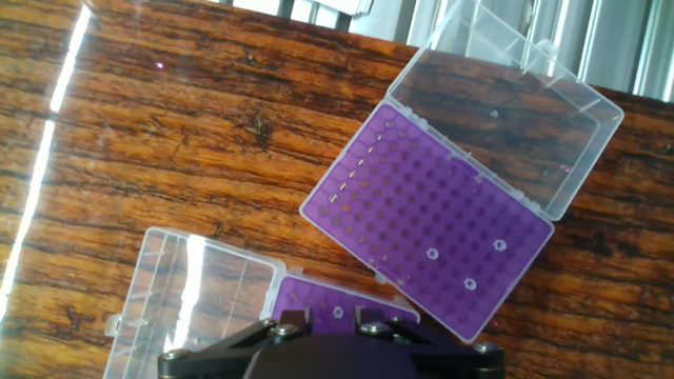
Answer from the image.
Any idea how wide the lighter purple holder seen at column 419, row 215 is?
3.1 inches
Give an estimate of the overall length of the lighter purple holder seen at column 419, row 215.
4.8 inches
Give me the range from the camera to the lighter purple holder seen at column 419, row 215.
10.6 inches
